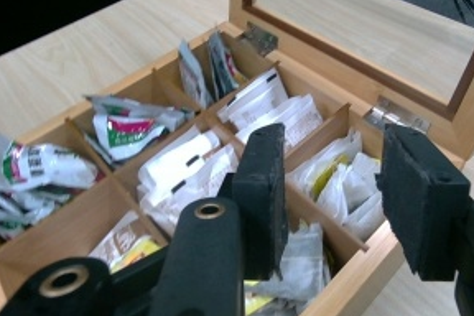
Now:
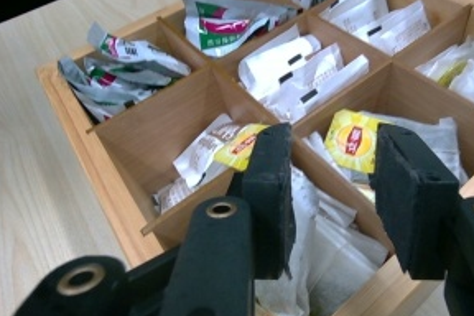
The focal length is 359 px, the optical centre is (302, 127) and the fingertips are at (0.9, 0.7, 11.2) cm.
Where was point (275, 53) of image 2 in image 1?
[174, 155]
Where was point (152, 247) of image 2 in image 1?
out of view
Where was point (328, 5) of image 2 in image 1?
[225, 103]
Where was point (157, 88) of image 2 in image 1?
[58, 203]
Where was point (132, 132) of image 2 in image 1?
[33, 248]
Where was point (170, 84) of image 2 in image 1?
[70, 200]
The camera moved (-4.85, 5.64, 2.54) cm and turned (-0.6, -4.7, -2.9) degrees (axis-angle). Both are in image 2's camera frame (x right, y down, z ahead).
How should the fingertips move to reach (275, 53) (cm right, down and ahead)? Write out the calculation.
In image 1: (174, 155)
Lens distortion: small
Without the rotation = (174, 155) rotated by (0.6, 4.7, 2.9) degrees = (205, 145)
Shift in y = 145 - 53 = 92 px
Pixels from centre = 145 - 127 = 18 px
Depth = (focal length × move down - pixels from centre × move ahead) / shift = (359 × 5.64 - 18 × 2.54) / 92 = (2024.76 - 45.72) / 92 = 1979.04 / 92 = 21.5 cm
Right of the camera = (x - centre x) × depth / focal length = (275 - 302) × 21.5 / 359 = -1.6 cm
Down from the camera = (y - centre y) × depth / focal length = (53 - 127) × 21.5 / 359 = -4.4 cm
From the fingertips = (right, down, depth) - fingertips = (-1.6, -4.4, 21.5) - (0.9, 0.7, 11.2) = (-2.5, -5.1, 10.3) cm
If I closed now, would that point be between the fingertips? no
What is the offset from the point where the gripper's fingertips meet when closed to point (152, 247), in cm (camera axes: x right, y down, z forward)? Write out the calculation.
In image 1: out of view, so can't triangulate
Depth ≈ 13.1 cm
Right of the camera = (x - centre x) × depth / focal length = (152 - 302) × 13.1 / 359 = -5.5 cm
Down from the camera = (y - centre y) × depth / focal length = (247 - 127) × 13.1 / 359 = 4.4 cm
From the fingertips = (right, down, depth) - fingertips = (-5.5, 4.4, 13.1) - (0.9, 0.7, 11.2) = (-6.4, 3.7, 1.9) cm
If I closed now, would that point be between the fingertips? no
